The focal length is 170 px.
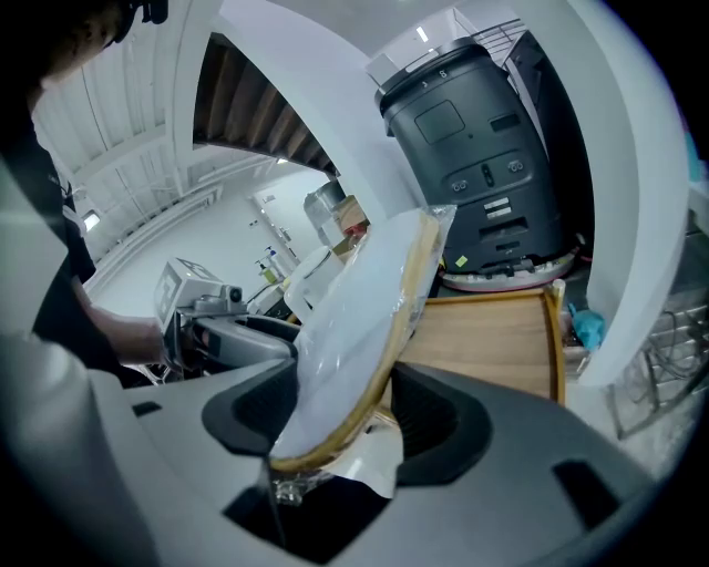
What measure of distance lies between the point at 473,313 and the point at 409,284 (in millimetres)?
326

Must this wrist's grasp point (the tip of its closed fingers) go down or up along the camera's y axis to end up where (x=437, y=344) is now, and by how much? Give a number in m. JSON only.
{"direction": "down", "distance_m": 0.076}

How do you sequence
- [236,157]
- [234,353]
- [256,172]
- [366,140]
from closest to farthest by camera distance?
[234,353]
[366,140]
[236,157]
[256,172]

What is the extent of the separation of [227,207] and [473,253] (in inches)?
144.54

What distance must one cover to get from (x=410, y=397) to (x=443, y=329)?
1.061 ft

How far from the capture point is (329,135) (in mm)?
554

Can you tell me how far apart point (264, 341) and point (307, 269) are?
10.53 inches

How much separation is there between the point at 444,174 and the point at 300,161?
7.688 feet

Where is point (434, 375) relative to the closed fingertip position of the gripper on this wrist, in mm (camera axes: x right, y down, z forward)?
(45, -13, -45)

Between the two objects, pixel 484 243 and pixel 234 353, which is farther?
pixel 484 243

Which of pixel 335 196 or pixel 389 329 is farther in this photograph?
pixel 335 196

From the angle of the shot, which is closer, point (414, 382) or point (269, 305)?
point (414, 382)

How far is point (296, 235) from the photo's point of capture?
11.151ft

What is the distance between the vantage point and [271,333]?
0.606ft

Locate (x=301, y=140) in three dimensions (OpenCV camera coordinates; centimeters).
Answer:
(-56.4, -183.6, 172.5)

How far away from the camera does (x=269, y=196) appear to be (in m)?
3.119

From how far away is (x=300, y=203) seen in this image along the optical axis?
3.509 metres

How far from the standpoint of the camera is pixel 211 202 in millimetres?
2369

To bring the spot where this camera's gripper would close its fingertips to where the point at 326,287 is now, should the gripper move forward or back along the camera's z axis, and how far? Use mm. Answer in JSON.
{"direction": "forward", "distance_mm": 279}

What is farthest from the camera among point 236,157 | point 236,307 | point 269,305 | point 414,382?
point 236,157

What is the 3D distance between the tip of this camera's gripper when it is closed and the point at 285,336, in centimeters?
10.0

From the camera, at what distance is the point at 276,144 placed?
5.625 feet

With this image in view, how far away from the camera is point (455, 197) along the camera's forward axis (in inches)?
22.24

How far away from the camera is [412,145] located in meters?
0.542

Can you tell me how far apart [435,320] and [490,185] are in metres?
0.565

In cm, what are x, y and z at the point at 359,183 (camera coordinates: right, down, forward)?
(5.7, -42.3, 64.6)

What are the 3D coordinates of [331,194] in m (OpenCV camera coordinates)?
(-0.164, -1.023, 1.792)
